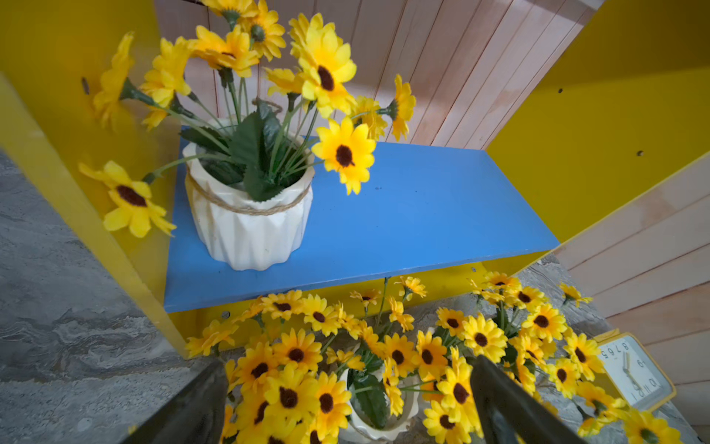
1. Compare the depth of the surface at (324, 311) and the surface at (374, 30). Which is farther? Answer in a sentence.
Between the surface at (324, 311) and the surface at (374, 30), the one lying at greater depth is the surface at (374, 30).
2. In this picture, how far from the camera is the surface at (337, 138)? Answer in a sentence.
The surface at (337, 138) has a depth from the camera of 134 mm.
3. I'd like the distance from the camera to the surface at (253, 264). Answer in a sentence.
Seen from the camera, the surface at (253, 264) lies at a depth of 199 mm.
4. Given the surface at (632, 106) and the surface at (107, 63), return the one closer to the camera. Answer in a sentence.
The nearer to the camera, of the surface at (632, 106) and the surface at (107, 63), is the surface at (107, 63).
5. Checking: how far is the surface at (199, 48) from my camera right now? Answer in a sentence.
The surface at (199, 48) sits 126 mm from the camera.
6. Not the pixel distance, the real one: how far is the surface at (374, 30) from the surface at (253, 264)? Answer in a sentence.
The actual distance between the surface at (374, 30) and the surface at (253, 264) is close to 404 mm.
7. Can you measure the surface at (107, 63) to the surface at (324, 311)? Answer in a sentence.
The real-world distance between the surface at (107, 63) and the surface at (324, 311) is approximately 194 mm.
